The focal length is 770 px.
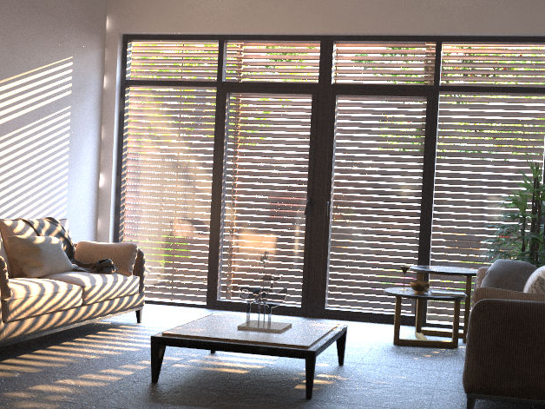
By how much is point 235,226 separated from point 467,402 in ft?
14.4

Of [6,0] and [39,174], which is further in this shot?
[39,174]

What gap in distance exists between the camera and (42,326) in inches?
216

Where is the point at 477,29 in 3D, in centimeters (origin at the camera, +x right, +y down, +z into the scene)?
(200, -171, 743)

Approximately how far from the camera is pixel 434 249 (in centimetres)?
768

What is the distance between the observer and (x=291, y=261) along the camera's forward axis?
8.08m

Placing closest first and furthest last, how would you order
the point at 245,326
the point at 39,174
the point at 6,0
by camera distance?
the point at 245,326 < the point at 6,0 < the point at 39,174

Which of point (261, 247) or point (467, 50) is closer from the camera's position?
point (467, 50)

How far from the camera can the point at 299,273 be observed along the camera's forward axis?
8048 millimetres

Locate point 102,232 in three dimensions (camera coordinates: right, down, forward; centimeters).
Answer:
(-184, 30, 847)

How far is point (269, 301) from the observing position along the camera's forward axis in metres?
5.17

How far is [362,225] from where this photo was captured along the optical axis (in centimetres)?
788

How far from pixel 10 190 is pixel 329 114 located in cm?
315

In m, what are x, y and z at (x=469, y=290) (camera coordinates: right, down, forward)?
(1.75, 0.77, 6.74)

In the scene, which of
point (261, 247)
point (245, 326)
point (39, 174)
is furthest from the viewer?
point (261, 247)

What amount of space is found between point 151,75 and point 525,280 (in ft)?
15.5

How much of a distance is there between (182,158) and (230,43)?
4.35ft

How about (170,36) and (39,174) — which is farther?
(170,36)

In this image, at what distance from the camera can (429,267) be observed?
7.23 metres

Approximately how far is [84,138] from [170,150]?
0.90m

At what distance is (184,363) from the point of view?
541 centimetres

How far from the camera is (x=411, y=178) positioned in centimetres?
775

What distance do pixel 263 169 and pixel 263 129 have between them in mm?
422
